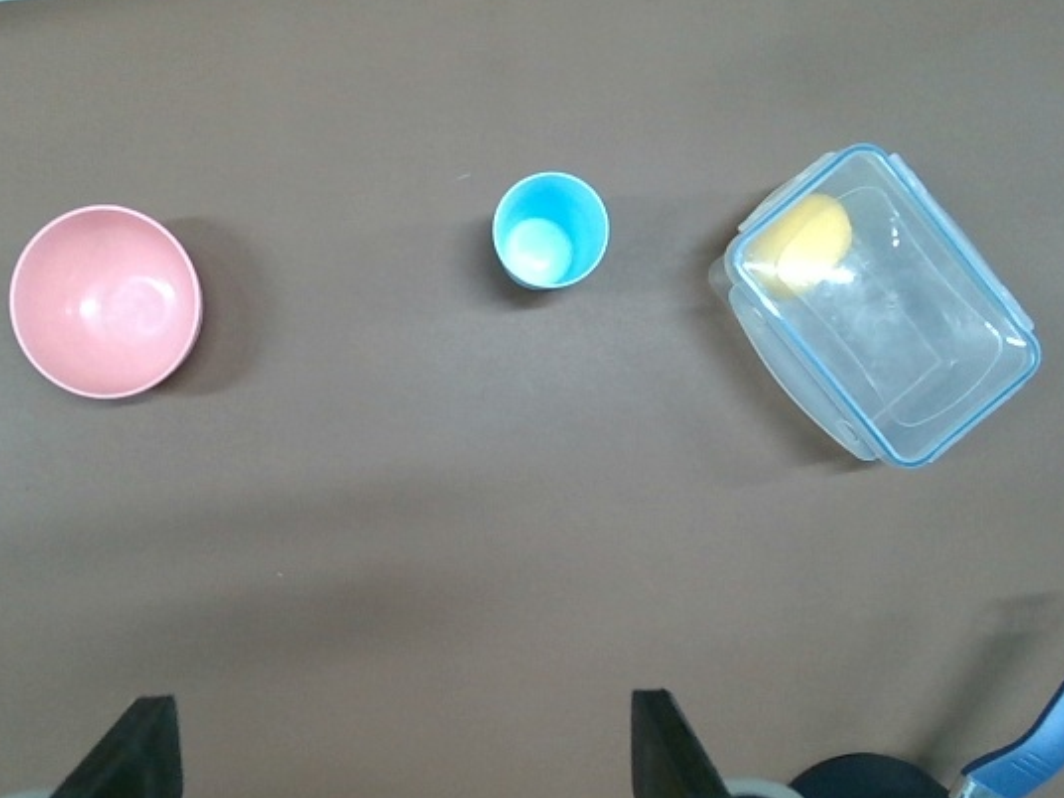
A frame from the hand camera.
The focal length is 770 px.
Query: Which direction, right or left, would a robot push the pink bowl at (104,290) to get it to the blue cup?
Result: right
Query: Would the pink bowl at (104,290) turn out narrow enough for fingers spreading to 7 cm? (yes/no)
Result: no
